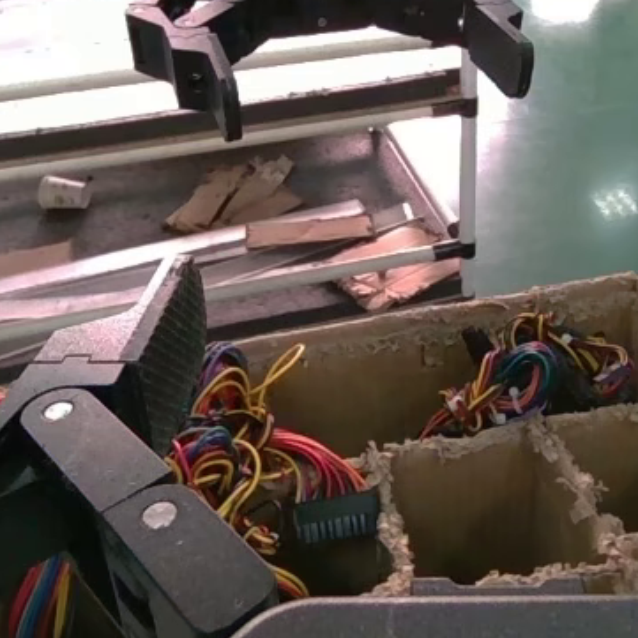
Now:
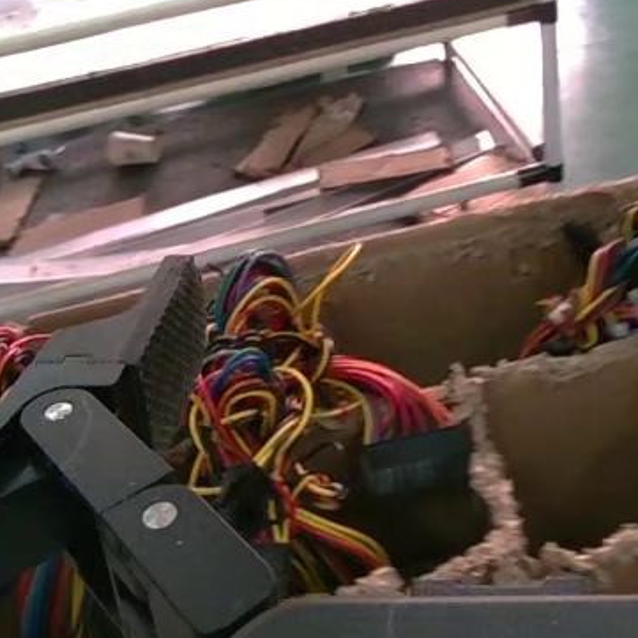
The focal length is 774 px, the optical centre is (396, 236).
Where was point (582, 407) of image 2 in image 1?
[467, 479]
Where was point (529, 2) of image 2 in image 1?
[453, 97]
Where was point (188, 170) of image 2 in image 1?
[117, 219]
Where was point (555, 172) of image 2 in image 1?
[468, 248]
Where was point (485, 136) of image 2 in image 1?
[405, 208]
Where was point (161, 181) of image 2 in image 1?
[90, 227]
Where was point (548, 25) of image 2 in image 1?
[469, 118]
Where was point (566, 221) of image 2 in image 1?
[465, 326]
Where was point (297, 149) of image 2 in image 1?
[227, 206]
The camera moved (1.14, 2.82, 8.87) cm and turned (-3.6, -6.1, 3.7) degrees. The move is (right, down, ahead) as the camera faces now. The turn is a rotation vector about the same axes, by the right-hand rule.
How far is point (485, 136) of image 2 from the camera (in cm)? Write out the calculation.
In image 1: (405, 208)
Lens distortion: small
With the camera's turn undone = (405, 208) rotated by (3.6, 6.1, -3.7) degrees = (485, 156)
Disparity in y = 156 − 136 = 20 px
Pixels from centre = 156 − 236 = -80 px
Depth = (focal length × move down − pixels from centre × move ahead) ÷ disparity = (774 × 2.82 − (-80) × 8.87) ÷ 20 = (2182.68 − (-709.6)) ÷ 20 = 2892.28 ÷ 20 = 144.6 cm
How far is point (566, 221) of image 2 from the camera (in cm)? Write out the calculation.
In image 1: (465, 326)
Lens distortion: small
With the camera's turn undone = (465, 326) rotated by (3.6, 6.1, -3.7) degrees = (553, 271)
Disparity in y = 271 − 221 = 50 px
Pixels from centre = 271 − 236 = 35 px
Depth = (focal length × move down − pixels from centre × move ahead) ÷ disparity = (774 × 2.82 − 35 × 8.87) ÷ 50 = (2182.68 − 310.45) ÷ 50 = 1872.23 ÷ 50 = 37.4 cm
